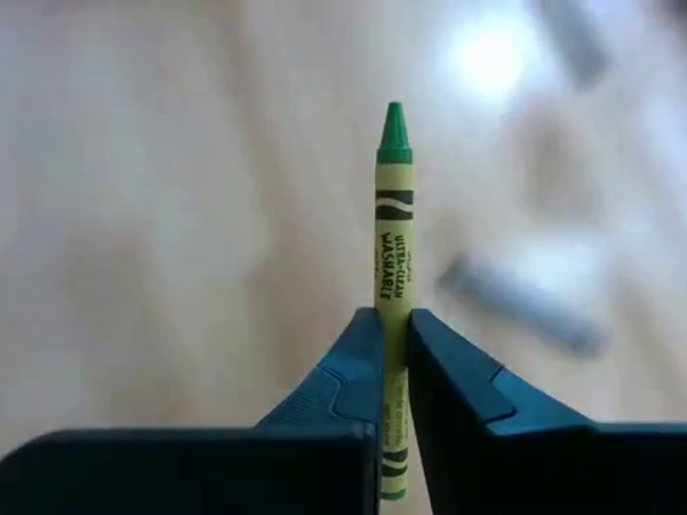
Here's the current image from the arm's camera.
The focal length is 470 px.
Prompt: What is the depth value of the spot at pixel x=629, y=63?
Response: I'd say 31.2cm.

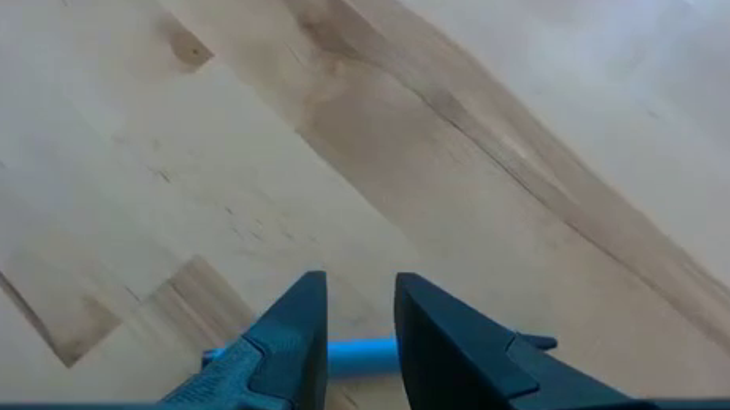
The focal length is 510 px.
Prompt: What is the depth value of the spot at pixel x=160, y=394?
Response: I'd say 12.6cm.

